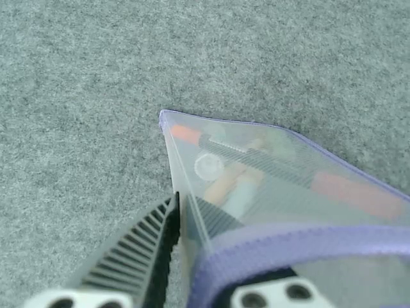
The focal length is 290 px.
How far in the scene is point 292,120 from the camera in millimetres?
290

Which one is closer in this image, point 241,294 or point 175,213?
point 241,294

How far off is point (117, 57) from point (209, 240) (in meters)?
0.23

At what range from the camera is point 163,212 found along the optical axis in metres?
0.12

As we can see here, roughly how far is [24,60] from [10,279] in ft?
0.63

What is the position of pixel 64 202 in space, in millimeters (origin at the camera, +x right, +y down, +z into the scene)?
(-120, 42, 251)

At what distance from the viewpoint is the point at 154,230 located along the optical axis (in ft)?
0.35

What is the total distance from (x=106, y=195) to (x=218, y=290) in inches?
7.75

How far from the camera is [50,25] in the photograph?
0.906 feet

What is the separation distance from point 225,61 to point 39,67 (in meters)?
0.17

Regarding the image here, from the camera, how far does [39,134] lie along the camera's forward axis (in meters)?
0.26

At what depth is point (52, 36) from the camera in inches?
10.82

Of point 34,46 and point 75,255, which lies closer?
point 75,255

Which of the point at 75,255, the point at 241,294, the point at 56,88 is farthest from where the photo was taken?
the point at 56,88

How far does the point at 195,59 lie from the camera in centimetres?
28.8

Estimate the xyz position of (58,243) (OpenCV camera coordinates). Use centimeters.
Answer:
(-12.3, 7.6, 24.6)

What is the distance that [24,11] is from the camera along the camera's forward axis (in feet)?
0.90
